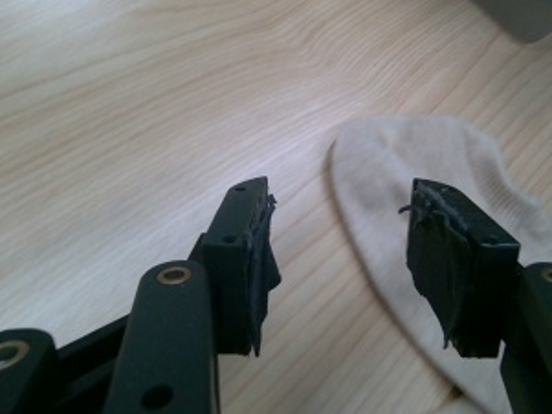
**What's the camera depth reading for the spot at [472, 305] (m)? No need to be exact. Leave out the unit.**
0.07

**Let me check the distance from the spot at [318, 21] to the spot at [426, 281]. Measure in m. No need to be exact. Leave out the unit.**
0.14

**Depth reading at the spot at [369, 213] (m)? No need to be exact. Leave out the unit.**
0.16

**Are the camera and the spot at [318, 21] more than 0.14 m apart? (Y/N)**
Y

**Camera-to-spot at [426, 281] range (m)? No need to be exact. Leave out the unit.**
0.09

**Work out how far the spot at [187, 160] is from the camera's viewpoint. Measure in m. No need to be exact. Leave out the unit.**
0.15

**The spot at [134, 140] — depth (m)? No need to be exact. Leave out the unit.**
0.15

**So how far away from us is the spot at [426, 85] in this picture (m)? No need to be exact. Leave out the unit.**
0.18

